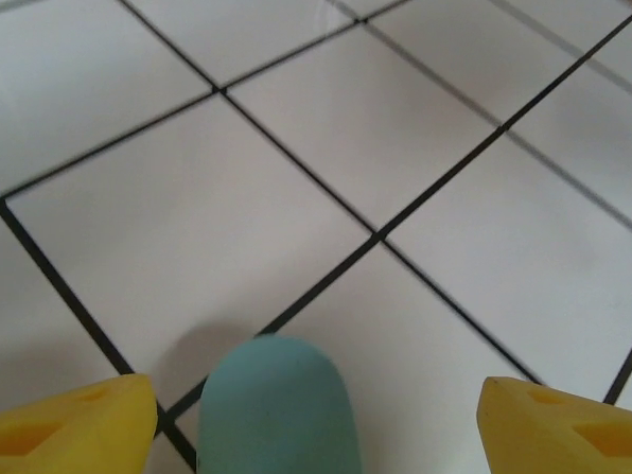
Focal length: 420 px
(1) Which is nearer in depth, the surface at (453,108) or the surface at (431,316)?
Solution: surface at (431,316)
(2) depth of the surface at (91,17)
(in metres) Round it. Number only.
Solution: 0.20
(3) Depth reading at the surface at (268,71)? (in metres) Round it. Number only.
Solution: 0.21
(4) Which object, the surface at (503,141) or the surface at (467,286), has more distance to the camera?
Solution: surface at (503,141)
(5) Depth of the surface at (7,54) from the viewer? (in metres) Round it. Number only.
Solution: 0.18
